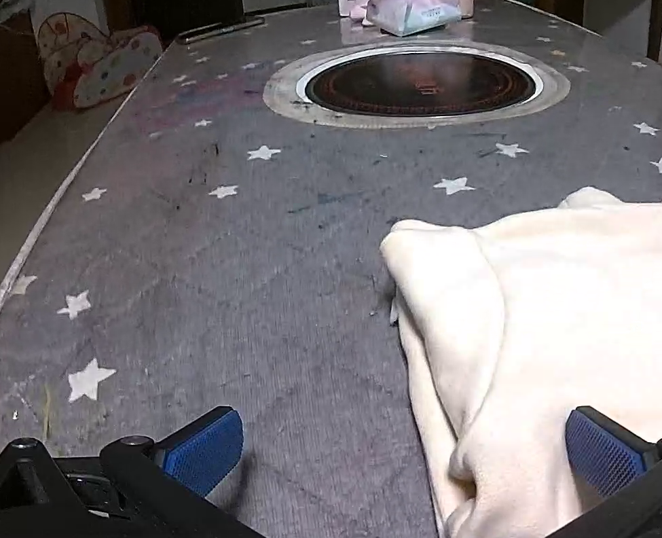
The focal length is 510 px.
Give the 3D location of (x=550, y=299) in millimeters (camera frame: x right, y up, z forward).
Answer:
(83, -12, 179)

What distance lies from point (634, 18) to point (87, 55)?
357.4cm

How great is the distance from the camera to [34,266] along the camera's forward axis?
30.0 centimetres

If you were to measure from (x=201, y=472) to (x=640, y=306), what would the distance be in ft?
0.564

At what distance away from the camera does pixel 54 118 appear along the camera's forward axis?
302.4cm

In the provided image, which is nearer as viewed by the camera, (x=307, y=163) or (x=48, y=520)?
(x=48, y=520)

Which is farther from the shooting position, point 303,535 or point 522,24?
point 522,24

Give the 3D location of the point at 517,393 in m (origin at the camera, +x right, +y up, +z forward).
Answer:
(0.057, -0.039, 0.145)

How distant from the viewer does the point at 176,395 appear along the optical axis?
0.199 m

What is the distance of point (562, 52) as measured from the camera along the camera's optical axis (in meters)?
0.556

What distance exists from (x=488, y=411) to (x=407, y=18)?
62.4 centimetres

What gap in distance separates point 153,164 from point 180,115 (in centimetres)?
11.7

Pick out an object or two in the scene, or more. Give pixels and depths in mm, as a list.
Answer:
- cream garment (640, 301): 177 mm
- tissue pack (416, 6): 630 mm
- round black cooktop (419, 84): 485 mm
- grey star-print table (240, 254): 273 mm

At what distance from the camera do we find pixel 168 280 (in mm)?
262

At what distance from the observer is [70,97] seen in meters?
2.977

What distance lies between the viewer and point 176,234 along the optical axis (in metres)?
0.299

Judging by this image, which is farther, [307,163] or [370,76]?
[370,76]

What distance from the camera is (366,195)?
0.998 ft
